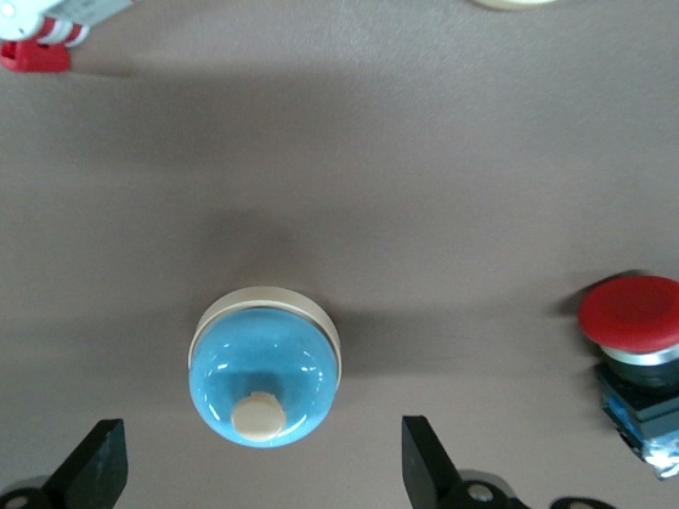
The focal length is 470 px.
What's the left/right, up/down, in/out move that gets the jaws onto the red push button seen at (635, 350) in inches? Shift 5.2 inches to the right, 1.0 inches up and 0.1 inches forward.
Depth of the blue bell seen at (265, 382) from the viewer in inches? I'd estimate 6.7 inches.
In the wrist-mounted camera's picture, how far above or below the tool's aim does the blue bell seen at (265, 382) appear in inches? It's 0.5 inches up.
